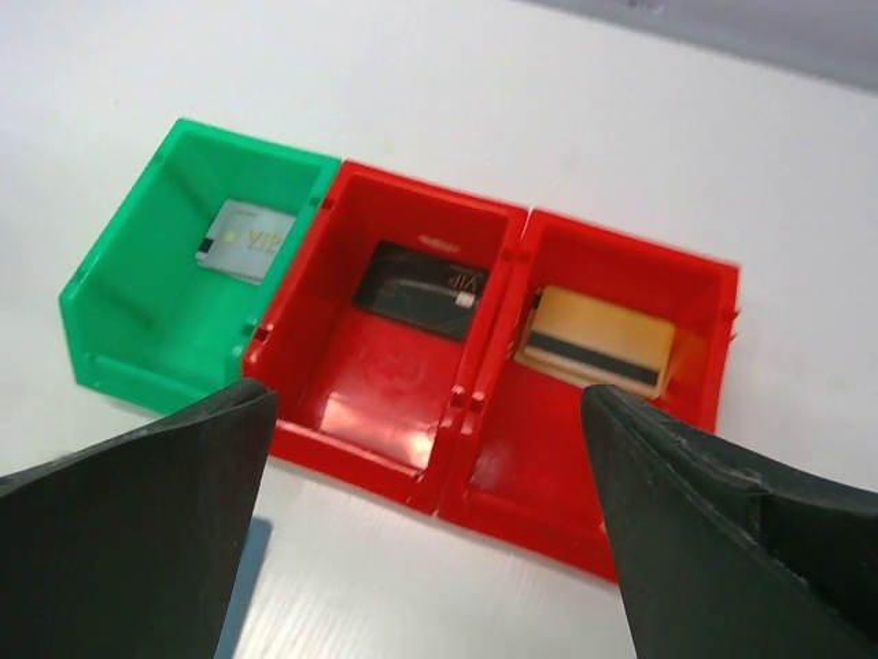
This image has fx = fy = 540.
**Suppose someone rolled the black card seen at (421, 290) directly at the silver card seen at (247, 239). Would it head toward the right or left of the photo?**
left

**If air were blown at the green bin seen at (124, 317) from the photo's middle outward, which way would the green bin seen at (124, 317) be pushed, right or left?**
left

**If the arm slides the black card seen at (421, 290) to the right in the image, does that move it toward or away from the silver card seen at (247, 239)?**
away from

